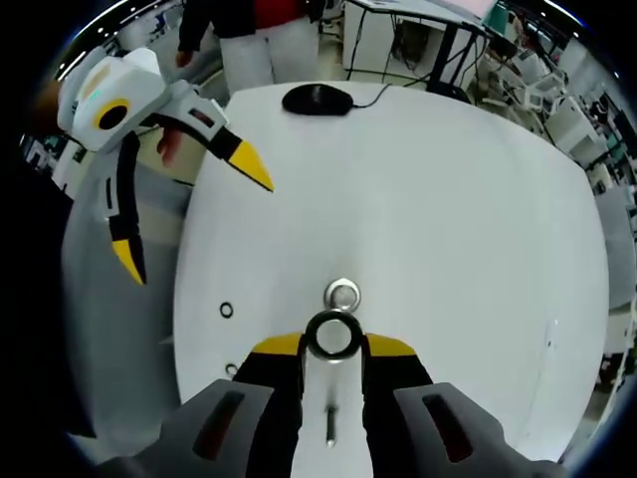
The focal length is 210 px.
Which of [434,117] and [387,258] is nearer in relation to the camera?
[387,258]

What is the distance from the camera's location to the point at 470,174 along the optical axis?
250 millimetres

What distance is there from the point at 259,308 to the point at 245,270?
0.05 meters

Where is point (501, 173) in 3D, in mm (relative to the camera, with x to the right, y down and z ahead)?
(296, -118, 250)

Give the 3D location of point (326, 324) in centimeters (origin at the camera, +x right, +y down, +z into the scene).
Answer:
(0.1, 8.4, 20.8)

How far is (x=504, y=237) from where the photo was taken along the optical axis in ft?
0.73

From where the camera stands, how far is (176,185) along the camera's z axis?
0.796 feet

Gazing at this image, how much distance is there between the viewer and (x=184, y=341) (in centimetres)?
20.6

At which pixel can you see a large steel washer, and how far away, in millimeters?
(334, 336), 205 millimeters

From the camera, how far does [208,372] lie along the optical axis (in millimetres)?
195

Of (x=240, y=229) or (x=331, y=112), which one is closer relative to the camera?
(x=240, y=229)

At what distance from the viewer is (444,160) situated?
25.7 centimetres

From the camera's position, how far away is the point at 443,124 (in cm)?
27.6

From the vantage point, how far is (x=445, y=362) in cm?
18.7

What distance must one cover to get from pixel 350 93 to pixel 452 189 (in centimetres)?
23.5

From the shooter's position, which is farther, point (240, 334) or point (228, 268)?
point (228, 268)

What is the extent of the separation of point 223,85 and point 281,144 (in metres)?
1.12

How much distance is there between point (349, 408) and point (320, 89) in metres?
0.43
